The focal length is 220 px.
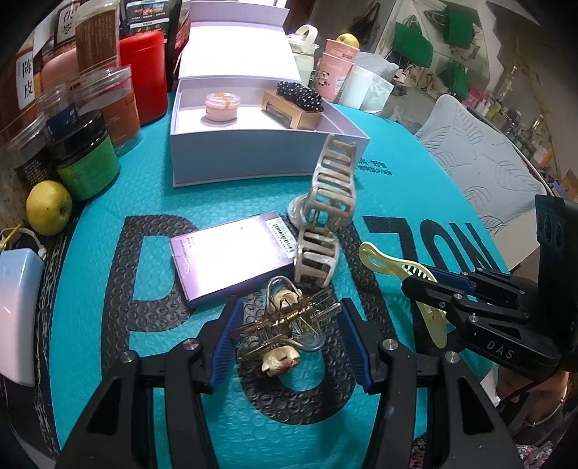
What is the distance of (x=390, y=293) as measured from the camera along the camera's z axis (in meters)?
0.181

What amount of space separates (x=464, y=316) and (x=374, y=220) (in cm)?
15.0

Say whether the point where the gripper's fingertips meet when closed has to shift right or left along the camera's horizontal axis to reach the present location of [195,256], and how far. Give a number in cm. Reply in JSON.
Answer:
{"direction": "left", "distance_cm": 6.2}

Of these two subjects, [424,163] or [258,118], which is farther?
[424,163]

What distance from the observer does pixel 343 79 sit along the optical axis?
0.433 metres

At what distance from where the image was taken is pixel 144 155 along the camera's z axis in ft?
0.696

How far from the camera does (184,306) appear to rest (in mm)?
134

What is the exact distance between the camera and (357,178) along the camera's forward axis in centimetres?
27.4

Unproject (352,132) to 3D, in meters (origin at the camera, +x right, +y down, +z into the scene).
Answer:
(0.085, -0.148, 0.258)

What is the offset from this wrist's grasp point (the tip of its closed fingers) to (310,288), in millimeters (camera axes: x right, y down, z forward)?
(16, -3, 23)

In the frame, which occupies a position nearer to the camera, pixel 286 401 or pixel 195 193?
pixel 286 401

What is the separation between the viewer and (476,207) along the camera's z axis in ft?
1.266

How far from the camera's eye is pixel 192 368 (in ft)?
0.216

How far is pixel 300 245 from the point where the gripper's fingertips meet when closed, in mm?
40

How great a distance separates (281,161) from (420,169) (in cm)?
30.7

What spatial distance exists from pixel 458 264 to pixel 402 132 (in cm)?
40.2

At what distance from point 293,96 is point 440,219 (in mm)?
291

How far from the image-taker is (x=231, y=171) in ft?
0.676

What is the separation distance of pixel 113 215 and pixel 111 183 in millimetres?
51

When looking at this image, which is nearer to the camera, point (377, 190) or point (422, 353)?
point (422, 353)

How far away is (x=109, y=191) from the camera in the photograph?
0.172 metres

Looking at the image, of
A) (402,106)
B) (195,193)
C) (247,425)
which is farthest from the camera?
(402,106)

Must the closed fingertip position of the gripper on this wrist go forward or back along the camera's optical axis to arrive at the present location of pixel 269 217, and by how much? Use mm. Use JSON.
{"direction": "forward", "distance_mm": 47}

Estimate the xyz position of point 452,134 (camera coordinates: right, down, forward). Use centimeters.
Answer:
(47.0, -31.5, 44.7)

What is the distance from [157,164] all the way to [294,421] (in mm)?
271

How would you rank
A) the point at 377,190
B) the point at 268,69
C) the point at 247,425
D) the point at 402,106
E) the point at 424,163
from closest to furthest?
the point at 247,425 < the point at 377,190 < the point at 268,69 < the point at 424,163 < the point at 402,106

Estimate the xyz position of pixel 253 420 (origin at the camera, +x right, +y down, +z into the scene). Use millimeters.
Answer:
(-21, 106, 100)
